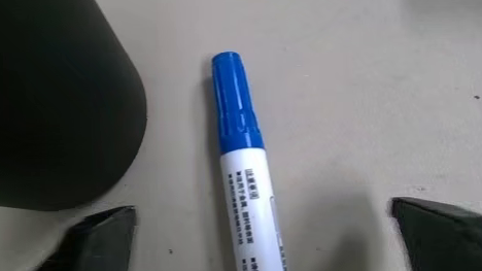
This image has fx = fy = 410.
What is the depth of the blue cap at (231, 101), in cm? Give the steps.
True span ~ 1.1 cm
Opposite edges: (216, 104), (250, 98)
Span in the image = sqrt((250 - 216)**2 + (104 - 98)**2) = 35 px
Distance from the camera = focal length * true span / span in the image = 410 * 1.1 / 35 = 12.9 cm
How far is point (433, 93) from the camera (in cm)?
12.4
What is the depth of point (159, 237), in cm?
12.3
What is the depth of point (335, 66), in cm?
12.9
